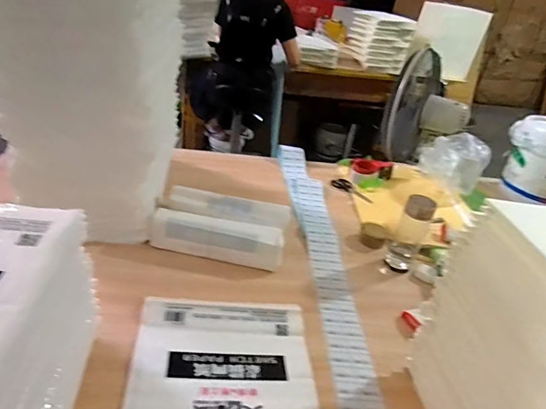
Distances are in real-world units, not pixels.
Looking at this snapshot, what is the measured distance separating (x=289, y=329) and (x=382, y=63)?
2294 mm

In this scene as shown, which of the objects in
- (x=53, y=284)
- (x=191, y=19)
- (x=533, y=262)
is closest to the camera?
(x=53, y=284)

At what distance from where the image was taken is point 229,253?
3.027 ft

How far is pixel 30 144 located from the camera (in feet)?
2.923

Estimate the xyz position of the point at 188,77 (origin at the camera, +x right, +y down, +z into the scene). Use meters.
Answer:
(-0.532, -0.799, 2.549)

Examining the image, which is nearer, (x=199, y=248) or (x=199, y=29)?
(x=199, y=248)

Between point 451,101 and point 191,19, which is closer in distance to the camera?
point 451,101

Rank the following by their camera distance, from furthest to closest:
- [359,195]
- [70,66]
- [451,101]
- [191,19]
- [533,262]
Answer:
[191,19] > [451,101] > [359,195] > [70,66] > [533,262]

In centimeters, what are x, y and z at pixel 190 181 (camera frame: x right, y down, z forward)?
(-26.1, -7.2, 127.8)

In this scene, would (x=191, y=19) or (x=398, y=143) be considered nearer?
(x=398, y=143)

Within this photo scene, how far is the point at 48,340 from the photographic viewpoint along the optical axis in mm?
479

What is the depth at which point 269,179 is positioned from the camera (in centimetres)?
136.5

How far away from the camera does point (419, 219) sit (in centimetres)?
93.5

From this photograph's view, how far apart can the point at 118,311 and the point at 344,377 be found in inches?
16.66

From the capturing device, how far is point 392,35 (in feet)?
8.539

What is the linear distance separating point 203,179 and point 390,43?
1876mm

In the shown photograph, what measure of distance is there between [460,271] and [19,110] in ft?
2.954

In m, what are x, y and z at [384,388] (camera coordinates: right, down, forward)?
(0.192, 0.319, 0.727)

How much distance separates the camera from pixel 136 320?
0.753 meters

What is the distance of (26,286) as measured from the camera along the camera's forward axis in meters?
0.431

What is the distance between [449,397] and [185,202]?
2.197ft

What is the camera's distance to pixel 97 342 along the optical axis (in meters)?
0.673

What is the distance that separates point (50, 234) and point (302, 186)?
852 millimetres
